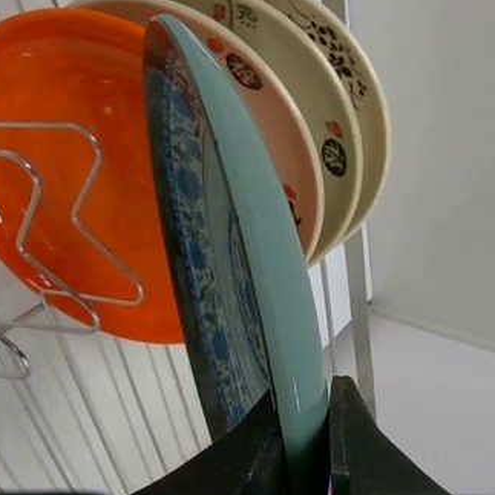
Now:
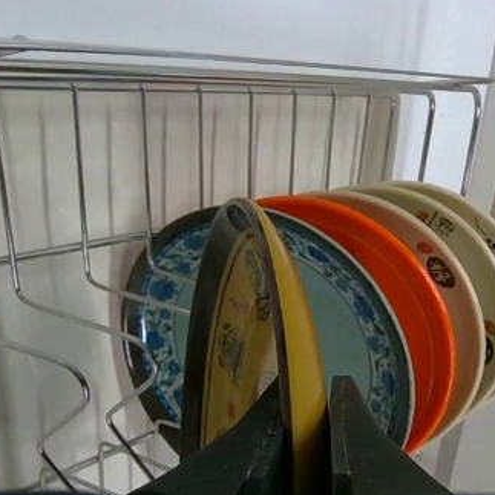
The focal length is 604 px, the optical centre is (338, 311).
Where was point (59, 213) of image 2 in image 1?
out of view
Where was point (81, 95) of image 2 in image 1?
out of view
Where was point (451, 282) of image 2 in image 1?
[257, 83]
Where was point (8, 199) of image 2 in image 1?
out of view
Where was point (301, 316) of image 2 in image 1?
moved
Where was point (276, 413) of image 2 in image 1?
on the gripper
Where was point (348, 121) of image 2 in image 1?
out of view
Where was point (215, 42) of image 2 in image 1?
out of view
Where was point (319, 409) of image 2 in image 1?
on the gripper
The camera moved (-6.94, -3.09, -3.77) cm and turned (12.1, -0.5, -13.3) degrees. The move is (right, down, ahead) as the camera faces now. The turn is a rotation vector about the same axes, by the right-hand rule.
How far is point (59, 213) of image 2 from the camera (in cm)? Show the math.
Match in image 1: out of view, so can't triangulate
Estimated depth ≈ 27.0 cm
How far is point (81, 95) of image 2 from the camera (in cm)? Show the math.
Match in image 1: out of view, so can't triangulate
Estimated depth ≈ 26.2 cm
